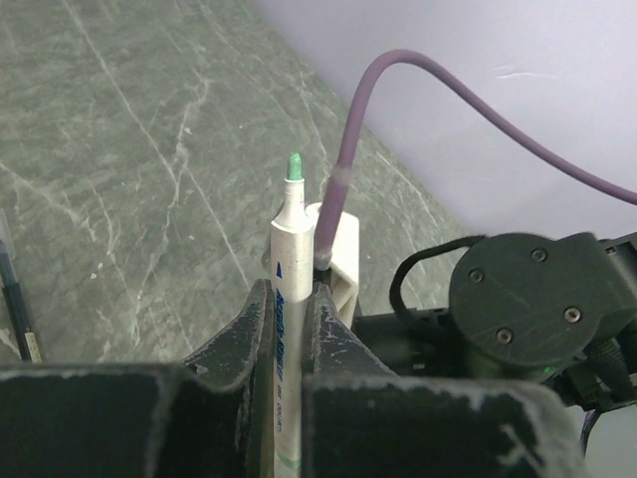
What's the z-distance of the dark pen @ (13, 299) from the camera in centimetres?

27.2 cm.

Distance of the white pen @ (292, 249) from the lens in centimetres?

12.2 cm.

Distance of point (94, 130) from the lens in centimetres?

39.1 cm.

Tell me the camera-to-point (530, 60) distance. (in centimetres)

63.1 cm.

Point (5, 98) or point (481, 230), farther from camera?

Point (481, 230).

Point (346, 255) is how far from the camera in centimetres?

21.3 cm.

